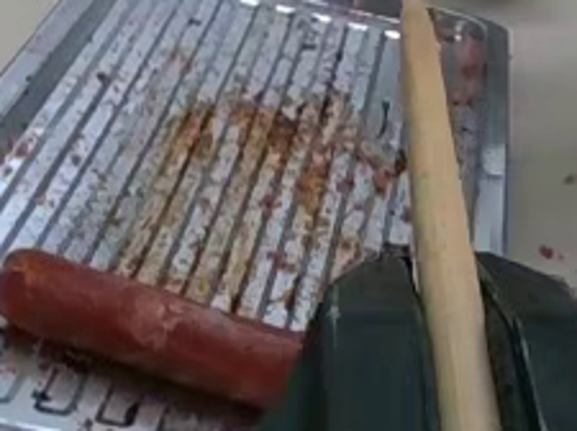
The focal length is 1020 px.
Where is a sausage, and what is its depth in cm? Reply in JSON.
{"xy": [93, 311], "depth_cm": 20.6}
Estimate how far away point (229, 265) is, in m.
0.245
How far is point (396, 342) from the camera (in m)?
0.075
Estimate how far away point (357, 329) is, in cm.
7.7
